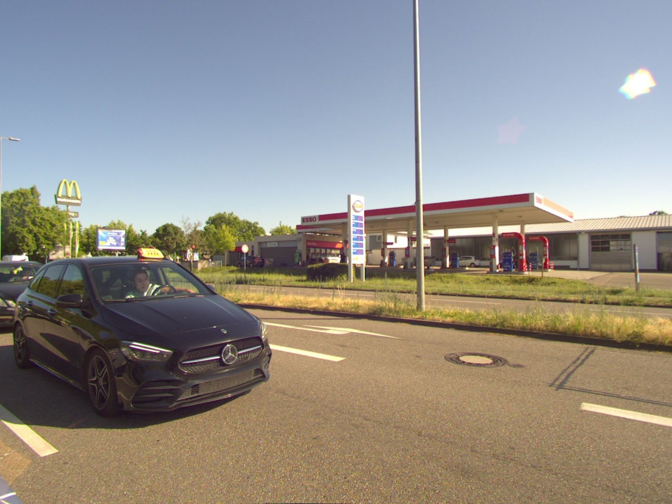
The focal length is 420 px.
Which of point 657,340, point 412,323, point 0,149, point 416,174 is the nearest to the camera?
point 657,340

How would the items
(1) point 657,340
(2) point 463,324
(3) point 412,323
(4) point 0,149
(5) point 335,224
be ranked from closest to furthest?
1. (1) point 657,340
2. (2) point 463,324
3. (3) point 412,323
4. (4) point 0,149
5. (5) point 335,224

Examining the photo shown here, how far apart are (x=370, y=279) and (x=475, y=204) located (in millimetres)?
10212

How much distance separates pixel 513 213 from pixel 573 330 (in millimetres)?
30576

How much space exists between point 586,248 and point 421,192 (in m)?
48.5

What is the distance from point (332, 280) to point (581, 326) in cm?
2474

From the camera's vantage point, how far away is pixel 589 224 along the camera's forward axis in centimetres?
5428

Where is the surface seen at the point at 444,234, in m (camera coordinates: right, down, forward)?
(16.29, -2.65, 64.59)

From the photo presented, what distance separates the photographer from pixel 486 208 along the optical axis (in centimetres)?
3390

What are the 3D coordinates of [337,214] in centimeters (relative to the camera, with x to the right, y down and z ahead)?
(12, -372, 4279)

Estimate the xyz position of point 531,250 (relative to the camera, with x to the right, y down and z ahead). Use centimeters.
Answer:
(1942, -11, 4336)

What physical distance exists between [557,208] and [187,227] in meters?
36.6

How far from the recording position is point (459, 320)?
9.01 metres

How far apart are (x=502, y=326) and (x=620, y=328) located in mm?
1810

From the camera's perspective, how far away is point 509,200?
32905mm

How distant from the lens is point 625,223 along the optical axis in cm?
5191

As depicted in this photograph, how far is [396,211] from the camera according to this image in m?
38.7

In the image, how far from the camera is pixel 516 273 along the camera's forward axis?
3542cm

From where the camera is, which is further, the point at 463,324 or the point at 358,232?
the point at 358,232

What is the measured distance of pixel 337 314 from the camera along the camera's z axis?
1050 cm

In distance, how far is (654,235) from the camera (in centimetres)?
4689

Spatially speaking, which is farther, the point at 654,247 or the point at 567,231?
the point at 567,231

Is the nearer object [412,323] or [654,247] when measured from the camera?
[412,323]
